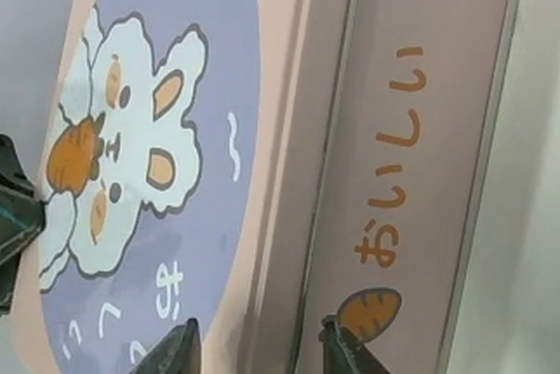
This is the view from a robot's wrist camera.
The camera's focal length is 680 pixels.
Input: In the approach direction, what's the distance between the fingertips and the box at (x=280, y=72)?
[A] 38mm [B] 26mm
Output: [A]
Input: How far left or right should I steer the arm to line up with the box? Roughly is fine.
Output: Right by 5mm
